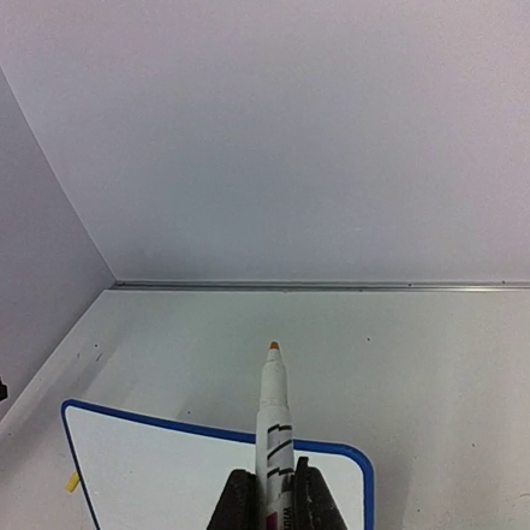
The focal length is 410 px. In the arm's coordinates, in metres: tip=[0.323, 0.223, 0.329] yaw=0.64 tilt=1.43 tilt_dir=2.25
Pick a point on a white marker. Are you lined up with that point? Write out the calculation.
White marker: at (274, 451)
Where the gripper would land if lowered vertically: below the picture
Error right in the picture ≈ 0.000 m
Error up in the picture ≈ 0.006 m
Picture right, in the arm's axes = (cos(yaw), sin(yaw)) = (cos(0.64), sin(0.64)) = (0.802, 0.597)
Picture up, in the arm's axes = (-sin(yaw), cos(yaw)) = (-0.597, 0.802)
Move = error right × picture right + error up × picture up = 0.000 × (0.802, 0.597) + 0.006 × (-0.597, 0.802) = (-0.004, 0.005) m
Target = tip + move = (0.323, 0.223) + (-0.004, 0.005) = (0.319, 0.228) m
Length of the move = √((-0.004)² + 0.005²) = 0.006 m
Lined up (within 0.02 m)? 0.006 < 0.02, so yes
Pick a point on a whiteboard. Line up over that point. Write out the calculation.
Whiteboard: at (154, 475)
Where the gripper would land if lowered vertically: below the picture
Error right in the picture ≈ -0.161 m
Error up in the picture ≈ 0.111 m
Picture right, in the arm's axes = (cos(yaw), sin(yaw)) = (cos(0.64), sin(0.64)) = (0.802, 0.597)
Picture up, in the arm's axes = (-sin(yaw), cos(yaw)) = (-0.597, 0.802)
Move = error right × picture right + error up × picture up = -0.161 × (0.802, 0.597) + 0.111 × (-0.597, 0.802) = (-0.195, -0.007) m
Target = tip + move = (0.323, 0.223) + (-0.195, -0.007) = (0.128, 0.216) m
Length of the move = √((-0.195)² + (-0.007)²) = 0.195 m
Lined up already (within 0.02 m)? 0.195 ≥ 0.02, so no
